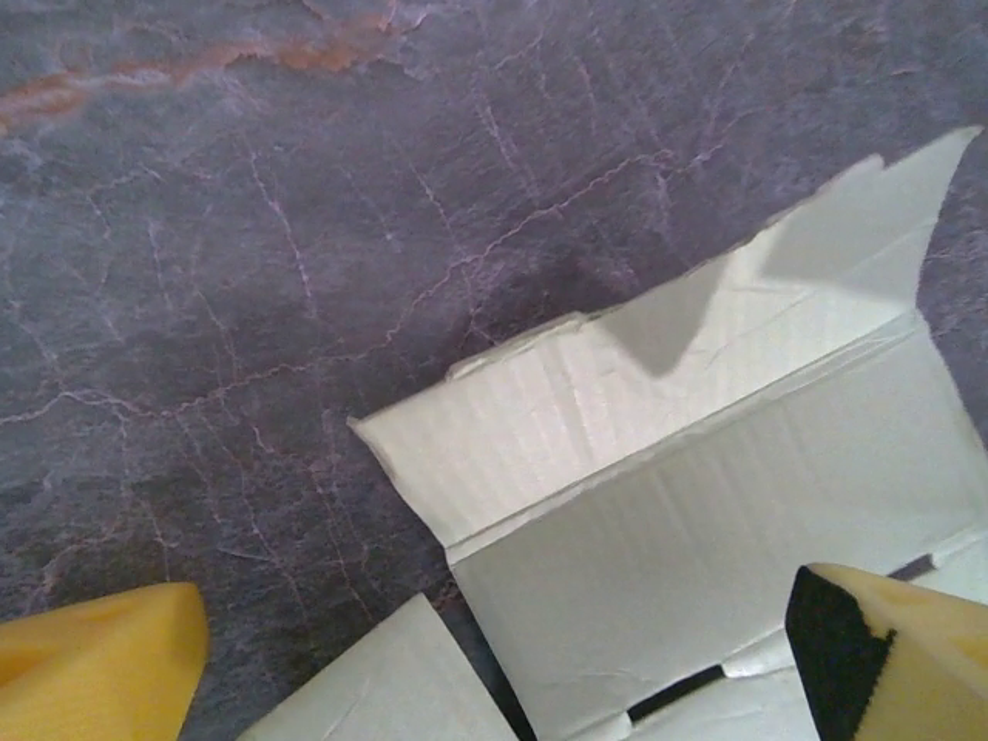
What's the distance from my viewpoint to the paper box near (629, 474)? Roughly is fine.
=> 4 inches.
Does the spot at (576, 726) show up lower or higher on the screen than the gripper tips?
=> Lower.
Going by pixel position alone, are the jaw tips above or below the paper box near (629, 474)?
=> Below.
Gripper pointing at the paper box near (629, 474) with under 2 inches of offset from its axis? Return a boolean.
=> True
